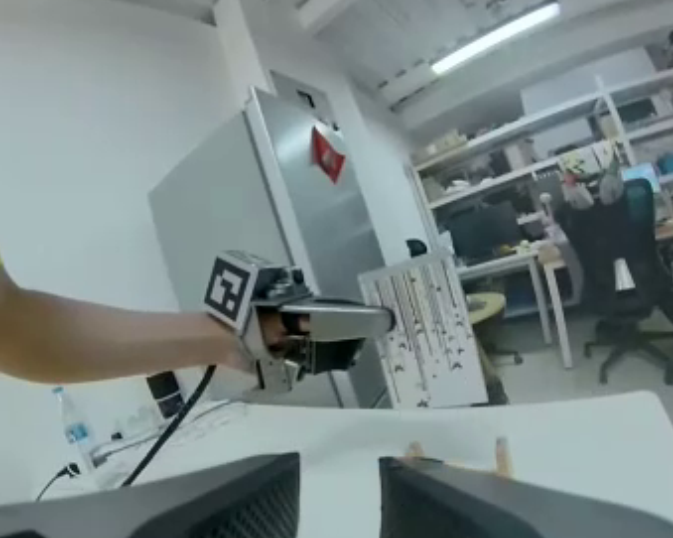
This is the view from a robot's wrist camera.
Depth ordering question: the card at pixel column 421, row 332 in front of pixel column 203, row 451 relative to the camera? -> yes
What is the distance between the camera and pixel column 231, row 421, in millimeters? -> 654 mm
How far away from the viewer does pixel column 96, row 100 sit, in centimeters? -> 93.7 cm
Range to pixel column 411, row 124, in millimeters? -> 3478 mm
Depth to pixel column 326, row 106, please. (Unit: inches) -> 69.5 in
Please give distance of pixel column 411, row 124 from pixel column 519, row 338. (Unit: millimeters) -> 2716 mm
